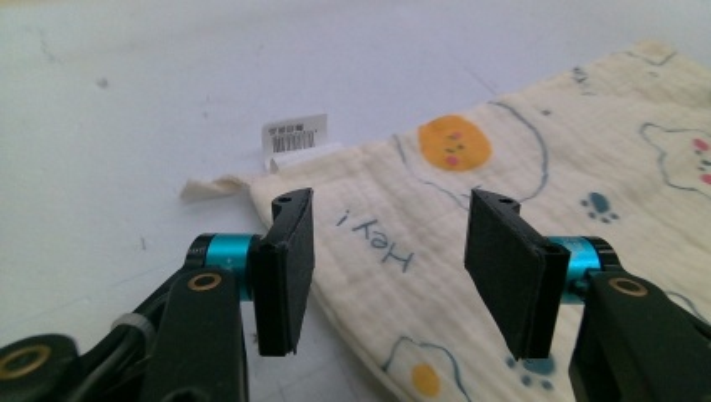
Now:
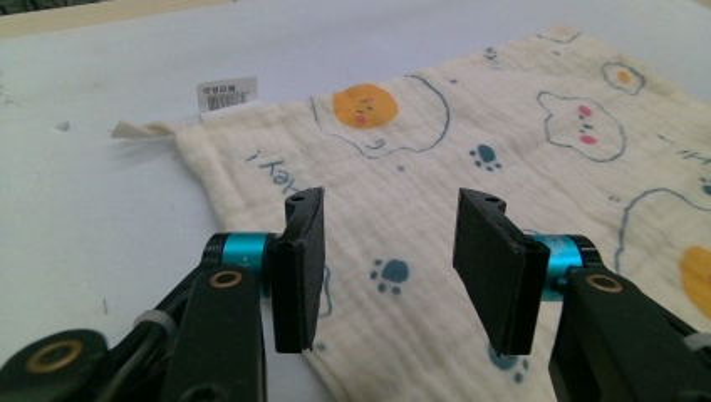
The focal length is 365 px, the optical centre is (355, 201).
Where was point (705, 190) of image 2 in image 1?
out of view
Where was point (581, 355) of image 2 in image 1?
on the gripper
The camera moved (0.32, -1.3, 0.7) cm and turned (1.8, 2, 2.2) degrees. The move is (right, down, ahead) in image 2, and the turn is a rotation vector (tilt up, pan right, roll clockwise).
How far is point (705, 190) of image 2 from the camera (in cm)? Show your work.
Match in image 1: out of view, so can't triangulate
Depth: about 18.9 cm
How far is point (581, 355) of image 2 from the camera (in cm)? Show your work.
Match in image 1: it moves with the camera, so can't triangulate
Depth: about 6.6 cm
